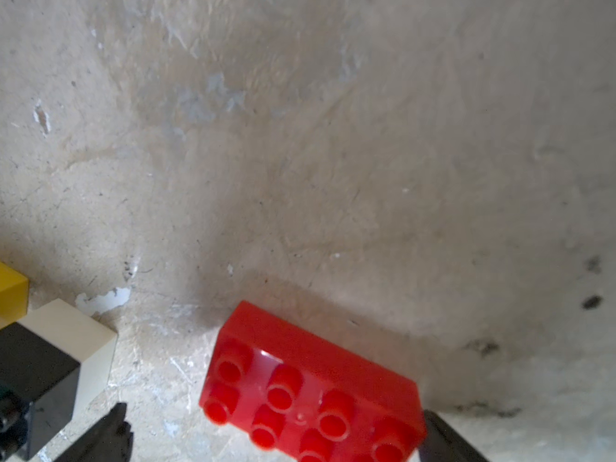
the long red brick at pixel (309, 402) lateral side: Right
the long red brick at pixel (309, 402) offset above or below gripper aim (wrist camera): 0.4 inches up
